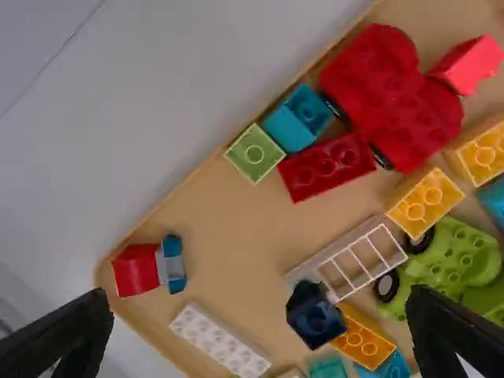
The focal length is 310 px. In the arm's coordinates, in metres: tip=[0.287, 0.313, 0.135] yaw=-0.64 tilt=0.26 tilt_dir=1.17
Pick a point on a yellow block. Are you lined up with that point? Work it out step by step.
Yellow block: pixel (425, 201)
Spot straight below the gripper: (272, 194)
Offset right in the image ~ 0.113 m
Offset up in the image ~ -0.001 m
Image right, in the arm's axes = (cos(yaw), sin(yaw)) = (cos(-0.64), sin(-0.64)) = (0.802, -0.597)
Image up, in the arm's axes = (-sin(yaw), cos(yaw)) = (0.597, 0.802)
Move = offset right * image right + offset up * image up = 0.113 * (0.802, -0.597) + (-0.001) * (0.597, 0.802) = (0.090, -0.068) m
Goal = tip + move = (0.287, 0.313) + (0.090, -0.068) = (0.377, 0.245) m
Length of the move = sqrt(0.090**2 + (-0.068)**2) = 0.113 m
Lined up (within 0.02 m)? 0.113 >= 0.02, so no
